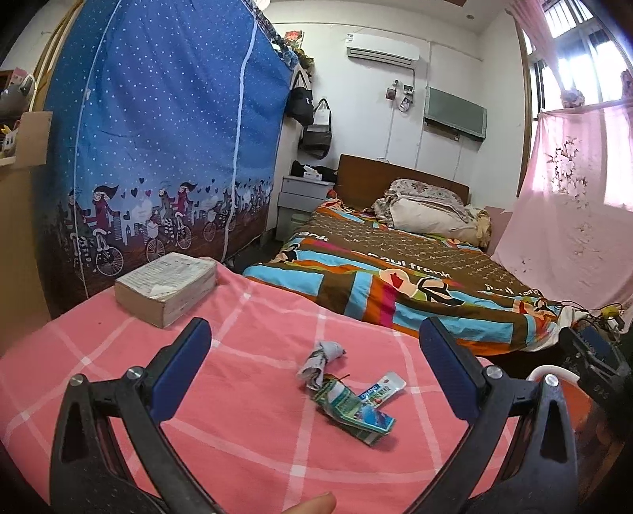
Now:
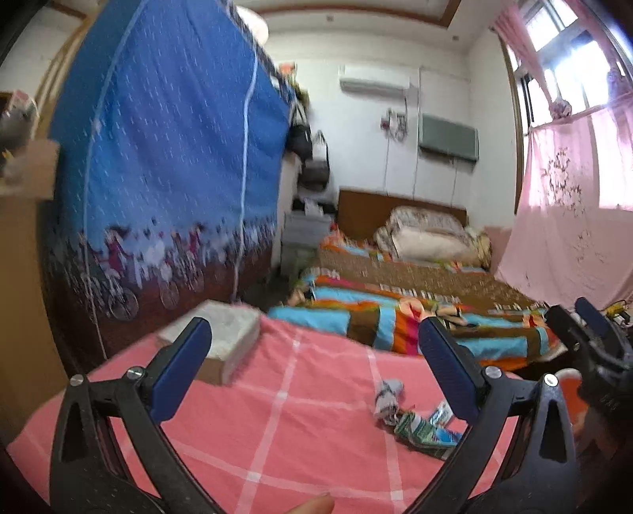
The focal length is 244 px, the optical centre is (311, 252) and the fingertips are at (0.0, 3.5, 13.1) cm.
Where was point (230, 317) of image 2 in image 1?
[185, 266]
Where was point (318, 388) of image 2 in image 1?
[252, 341]
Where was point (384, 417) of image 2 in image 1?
[307, 380]
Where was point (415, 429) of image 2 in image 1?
[334, 400]
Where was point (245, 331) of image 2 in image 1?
[195, 278]
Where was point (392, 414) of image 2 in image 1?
[314, 377]
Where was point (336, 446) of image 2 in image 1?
[248, 402]
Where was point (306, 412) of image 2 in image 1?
[230, 362]
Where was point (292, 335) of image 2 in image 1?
[244, 288]
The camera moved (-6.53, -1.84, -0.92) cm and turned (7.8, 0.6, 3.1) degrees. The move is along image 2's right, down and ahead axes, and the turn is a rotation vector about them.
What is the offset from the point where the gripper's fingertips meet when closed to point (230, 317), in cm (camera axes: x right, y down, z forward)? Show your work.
Match in image 1: (185, 266)
Lens distortion: too large to triangulate
Depth ≈ 30.2 cm
Right of the camera ≈ -10.7 cm
Down from the camera ≈ 8.6 cm
From the fingertips = (right, down, depth) - fingertips = (-10.7, 8.6, 30.2) - (0.0, 3.5, 13.1) = (-10.7, 5.1, 17.1) cm
Between the fingers? no
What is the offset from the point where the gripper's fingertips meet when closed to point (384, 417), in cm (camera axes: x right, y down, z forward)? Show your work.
Match in image 1: (307, 380)
Lens distortion: too large to triangulate
Depth ≈ 17.6 cm
Right of the camera ≈ 6.5 cm
Down from the camera ≈ 15.0 cm
From the fingertips = (right, down, depth) - fingertips = (6.5, 15.0, 17.6) - (0.0, 3.5, 13.1) = (6.5, 11.5, 4.5) cm
Between the fingers? no
